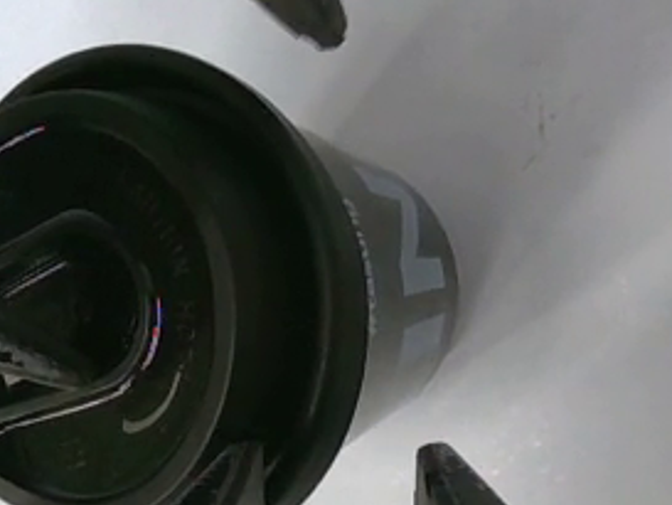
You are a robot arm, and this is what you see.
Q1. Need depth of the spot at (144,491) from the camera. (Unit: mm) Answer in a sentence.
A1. Seen from the camera, the spot at (144,491) lies at a depth of 148 mm.

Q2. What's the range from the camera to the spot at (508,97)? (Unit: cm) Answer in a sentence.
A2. The range from the camera to the spot at (508,97) is 23.1 cm.

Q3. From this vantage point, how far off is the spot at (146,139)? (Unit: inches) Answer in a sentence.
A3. The spot at (146,139) appears at a camera distance of 5.9 in.

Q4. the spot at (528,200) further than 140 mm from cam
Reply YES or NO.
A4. YES

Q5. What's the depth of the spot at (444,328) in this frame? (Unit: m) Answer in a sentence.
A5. Along the camera's viewing axis, the spot at (444,328) is 0.222 m out.

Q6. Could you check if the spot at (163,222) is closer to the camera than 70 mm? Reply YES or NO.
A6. NO

